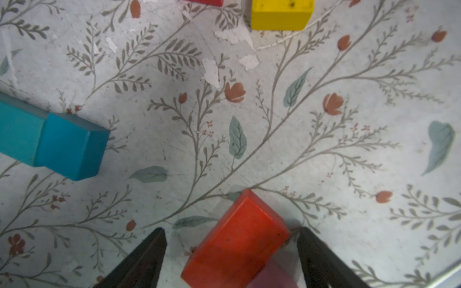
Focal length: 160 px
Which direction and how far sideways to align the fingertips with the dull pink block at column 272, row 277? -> right 0.9 inches
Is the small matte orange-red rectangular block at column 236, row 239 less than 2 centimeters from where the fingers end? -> yes
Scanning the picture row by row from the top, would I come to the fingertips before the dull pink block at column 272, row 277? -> yes
